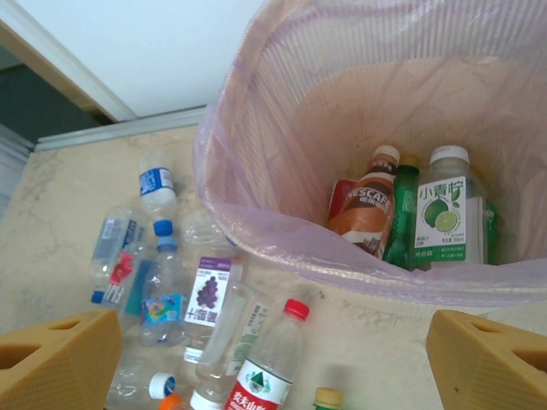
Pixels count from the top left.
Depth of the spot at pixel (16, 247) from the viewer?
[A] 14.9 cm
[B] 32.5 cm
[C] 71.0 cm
[C]
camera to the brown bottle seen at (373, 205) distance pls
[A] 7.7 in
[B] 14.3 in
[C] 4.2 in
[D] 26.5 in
[B]
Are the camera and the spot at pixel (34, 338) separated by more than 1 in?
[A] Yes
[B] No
[A]
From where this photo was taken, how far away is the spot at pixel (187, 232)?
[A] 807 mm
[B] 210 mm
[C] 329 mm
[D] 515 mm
[D]
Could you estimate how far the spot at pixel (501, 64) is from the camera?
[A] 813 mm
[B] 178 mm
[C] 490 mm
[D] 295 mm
[D]
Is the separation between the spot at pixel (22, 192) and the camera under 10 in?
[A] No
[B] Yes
[A]
